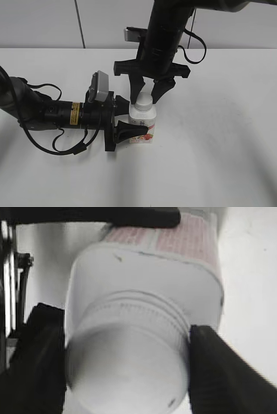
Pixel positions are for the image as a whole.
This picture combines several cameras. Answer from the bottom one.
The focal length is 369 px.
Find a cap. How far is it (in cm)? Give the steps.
Position in the image: (127, 370)
Endpoints: (66, 357), (187, 357)
Span in the image = 187 − 66 = 121 px
Physical span ≈ 3.6 cm
Depth = focal length × physical span ÷ span in the image = 369 × 3.6 ÷ 121 = 11.0 cm
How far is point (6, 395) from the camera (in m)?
0.080
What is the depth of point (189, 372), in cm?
11.1
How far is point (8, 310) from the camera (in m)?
0.181
